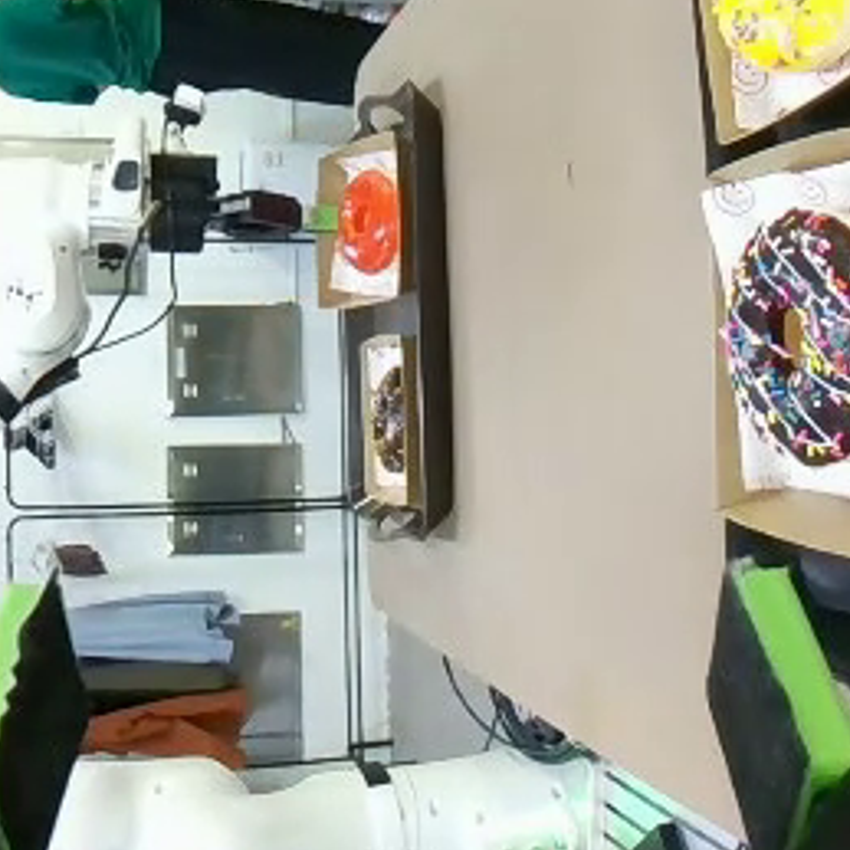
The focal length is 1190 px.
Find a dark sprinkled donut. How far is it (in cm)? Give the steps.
Pixel: (812, 398)
Opposite edges: (813, 211), (813, 464)
Span in pixels = 464 - 211 = 253 px
Physical span ≈ 9.1 cm
Depth = focal length * physical span / span in pixels = 1190 * 9.1 / 253 = 42.8 cm
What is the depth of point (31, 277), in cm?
101.7
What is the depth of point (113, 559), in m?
4.210
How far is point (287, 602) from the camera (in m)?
4.336
